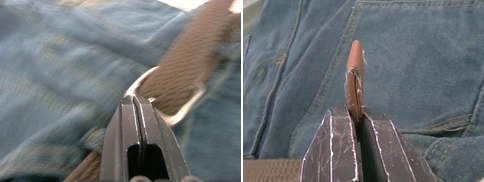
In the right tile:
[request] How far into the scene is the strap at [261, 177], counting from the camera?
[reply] around 0.187 metres
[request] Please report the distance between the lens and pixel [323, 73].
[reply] around 0.252 metres
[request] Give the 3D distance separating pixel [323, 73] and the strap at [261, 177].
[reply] around 0.114 metres
